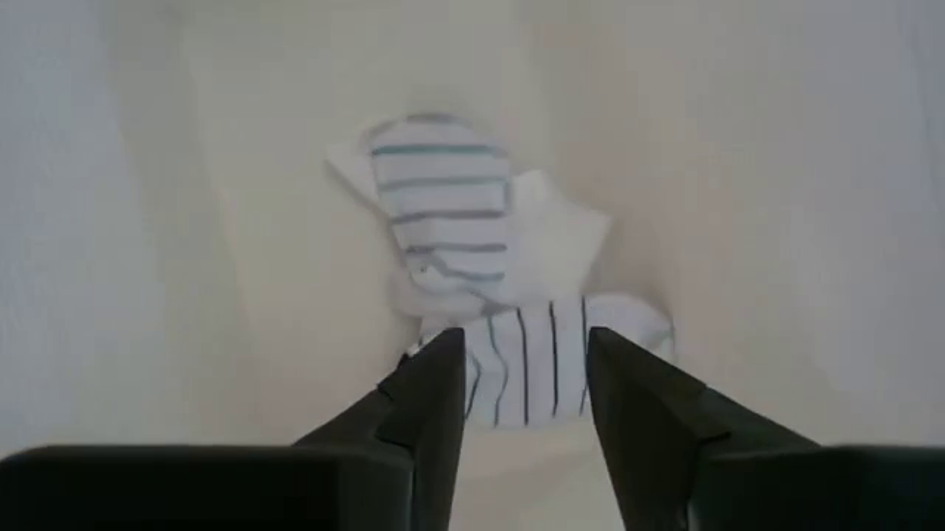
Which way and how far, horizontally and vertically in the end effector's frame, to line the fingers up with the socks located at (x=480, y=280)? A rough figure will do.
left: 0.01 meters; down: 0.06 meters
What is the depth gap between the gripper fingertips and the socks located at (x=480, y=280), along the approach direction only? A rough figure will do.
0.18 meters
